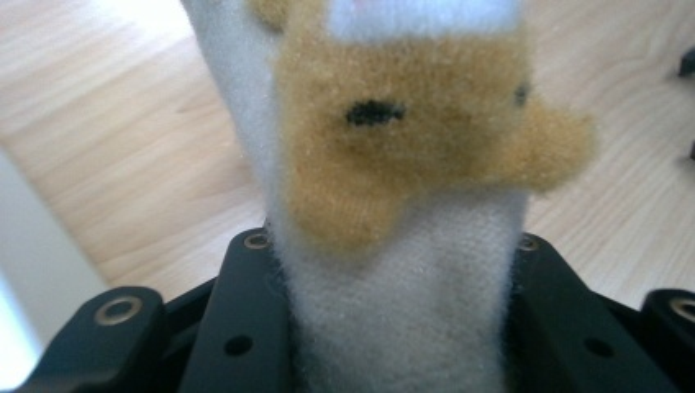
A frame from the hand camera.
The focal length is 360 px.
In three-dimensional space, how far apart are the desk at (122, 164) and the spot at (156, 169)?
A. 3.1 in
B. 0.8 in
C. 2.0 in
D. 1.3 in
B

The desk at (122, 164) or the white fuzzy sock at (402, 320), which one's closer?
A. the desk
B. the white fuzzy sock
B

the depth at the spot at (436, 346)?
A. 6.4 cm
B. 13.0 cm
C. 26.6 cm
A

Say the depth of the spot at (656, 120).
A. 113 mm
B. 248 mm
B

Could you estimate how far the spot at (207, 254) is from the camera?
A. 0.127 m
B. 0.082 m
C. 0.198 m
C

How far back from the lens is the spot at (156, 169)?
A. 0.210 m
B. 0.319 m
A

